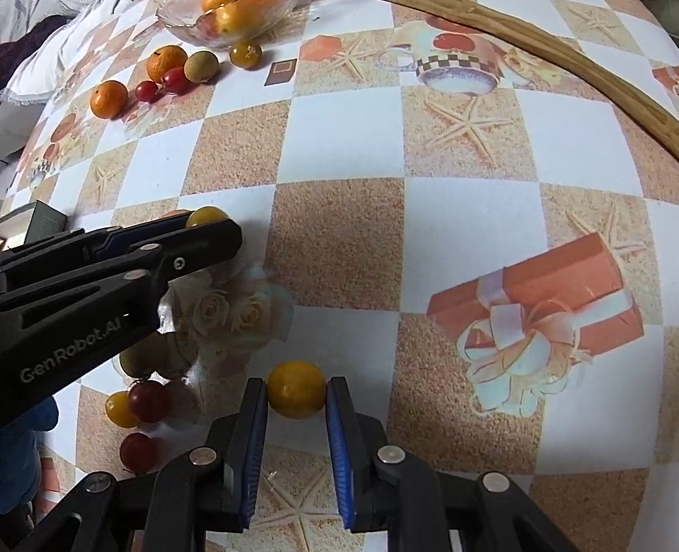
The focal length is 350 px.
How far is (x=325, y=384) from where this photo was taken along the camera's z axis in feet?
0.39

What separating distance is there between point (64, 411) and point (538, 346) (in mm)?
289

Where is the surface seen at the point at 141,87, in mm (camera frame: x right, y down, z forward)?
(-158, -163, 228)

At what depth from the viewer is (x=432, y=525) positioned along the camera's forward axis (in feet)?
0.17

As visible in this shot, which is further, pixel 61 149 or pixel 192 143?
pixel 61 149

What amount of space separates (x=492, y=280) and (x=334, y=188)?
8.5 centimetres

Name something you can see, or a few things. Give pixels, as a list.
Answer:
- tomato [205, 215]

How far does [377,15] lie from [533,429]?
267mm

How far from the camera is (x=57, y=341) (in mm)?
62

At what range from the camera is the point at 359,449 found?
8.0cm

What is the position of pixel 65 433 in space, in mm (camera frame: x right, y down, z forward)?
(-192, 111, 172)

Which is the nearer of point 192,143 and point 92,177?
point 192,143

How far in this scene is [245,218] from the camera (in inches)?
6.95

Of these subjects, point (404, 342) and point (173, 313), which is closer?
point (404, 342)

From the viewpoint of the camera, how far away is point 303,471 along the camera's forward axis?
0.13m

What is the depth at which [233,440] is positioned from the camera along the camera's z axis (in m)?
0.08

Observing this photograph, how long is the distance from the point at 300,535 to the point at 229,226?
144 mm

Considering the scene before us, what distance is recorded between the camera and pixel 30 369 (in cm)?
5.6
